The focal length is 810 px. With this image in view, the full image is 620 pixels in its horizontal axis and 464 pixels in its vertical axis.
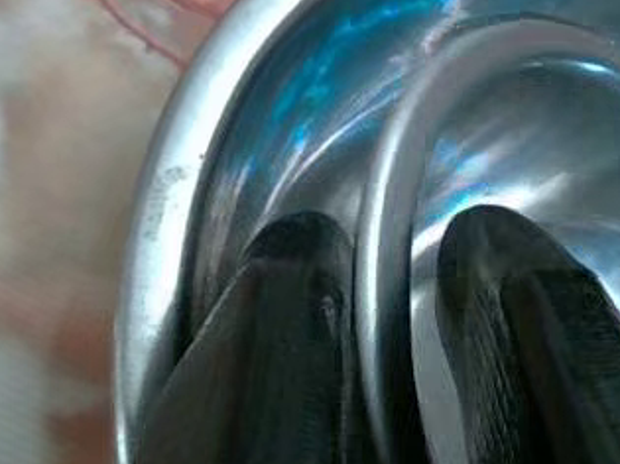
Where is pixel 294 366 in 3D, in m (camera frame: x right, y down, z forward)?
(-0.001, 0.011, 0.067)

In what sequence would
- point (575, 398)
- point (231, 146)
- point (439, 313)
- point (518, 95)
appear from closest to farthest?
point (575, 398) < point (439, 313) < point (231, 146) < point (518, 95)

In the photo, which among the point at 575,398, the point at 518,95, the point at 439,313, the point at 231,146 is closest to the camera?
the point at 575,398

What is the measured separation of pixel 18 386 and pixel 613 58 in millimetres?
122

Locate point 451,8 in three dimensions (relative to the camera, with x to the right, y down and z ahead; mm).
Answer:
(27, -43, 150)

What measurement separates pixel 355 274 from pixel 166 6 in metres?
0.090

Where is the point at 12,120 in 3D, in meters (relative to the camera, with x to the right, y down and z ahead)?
(-0.050, -0.019, 0.136)

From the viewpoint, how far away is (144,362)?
0.340ft

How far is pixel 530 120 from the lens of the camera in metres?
0.151

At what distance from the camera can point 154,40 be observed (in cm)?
15.4

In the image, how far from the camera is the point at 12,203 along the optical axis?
131 millimetres

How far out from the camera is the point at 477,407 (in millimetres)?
79

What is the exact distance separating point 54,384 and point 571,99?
106 millimetres

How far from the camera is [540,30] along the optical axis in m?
0.139

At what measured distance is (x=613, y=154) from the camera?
164 mm

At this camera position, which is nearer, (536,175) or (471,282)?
(471,282)

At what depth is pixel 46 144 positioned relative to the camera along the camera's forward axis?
0.137 metres

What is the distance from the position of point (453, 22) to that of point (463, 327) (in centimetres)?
8.5

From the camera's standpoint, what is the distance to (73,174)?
137mm

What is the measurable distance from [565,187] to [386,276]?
85 mm

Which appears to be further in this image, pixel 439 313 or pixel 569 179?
pixel 569 179

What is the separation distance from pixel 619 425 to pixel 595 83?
0.107 metres

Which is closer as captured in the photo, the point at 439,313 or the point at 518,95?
the point at 439,313
